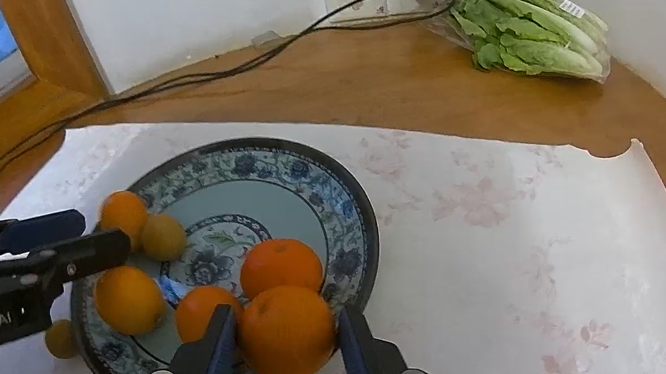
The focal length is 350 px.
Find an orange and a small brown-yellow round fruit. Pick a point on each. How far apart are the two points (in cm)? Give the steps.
Orange: at (287, 332), depth: about 10.5 cm
Small brown-yellow round fruit: at (163, 239), depth: about 18.0 cm
Offset in the image plane: about 7.3 cm
Depth offset = 18.0 - 10.5 = 7.5 cm
Total distance = sqrt(offset in the image plane^2 + depth offset^2) = sqrt(7.3^2 + 7.5^2) = 10.5 cm
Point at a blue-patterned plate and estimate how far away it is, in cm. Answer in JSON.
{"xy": [234, 193], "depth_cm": 21.6}
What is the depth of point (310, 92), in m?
0.31
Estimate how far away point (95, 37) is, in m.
0.37
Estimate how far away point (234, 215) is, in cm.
20.6
